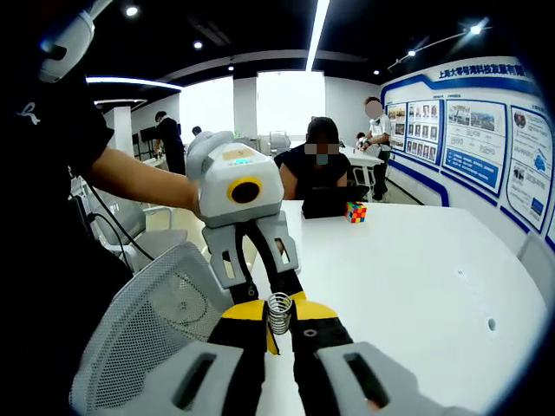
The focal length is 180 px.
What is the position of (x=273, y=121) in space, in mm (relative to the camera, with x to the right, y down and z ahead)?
(-175, -2351, 4219)

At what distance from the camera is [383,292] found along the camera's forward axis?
32.5 cm

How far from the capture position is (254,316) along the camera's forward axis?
8.1 cm

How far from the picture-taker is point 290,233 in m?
0.552

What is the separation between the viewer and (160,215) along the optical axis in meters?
2.328

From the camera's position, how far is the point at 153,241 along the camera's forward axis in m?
1.085

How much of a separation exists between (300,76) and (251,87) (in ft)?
4.142

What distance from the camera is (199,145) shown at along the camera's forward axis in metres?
0.139

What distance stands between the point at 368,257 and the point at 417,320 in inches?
8.59

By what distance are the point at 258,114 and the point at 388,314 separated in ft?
15.806

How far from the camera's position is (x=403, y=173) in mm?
3042

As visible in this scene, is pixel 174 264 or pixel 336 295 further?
pixel 336 295

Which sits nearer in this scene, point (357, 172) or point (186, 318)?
point (186, 318)

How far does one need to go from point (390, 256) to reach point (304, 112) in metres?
4.481

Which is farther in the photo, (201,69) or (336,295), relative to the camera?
(201,69)

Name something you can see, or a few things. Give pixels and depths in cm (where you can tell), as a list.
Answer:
- puzzle cube (355, 211): 58.2 cm
- spring (278, 312): 10.9 cm
- mesh chair (147, 329)

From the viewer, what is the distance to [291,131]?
14.065ft

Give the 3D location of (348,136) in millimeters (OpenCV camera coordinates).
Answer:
(1713, -1982, 4126)
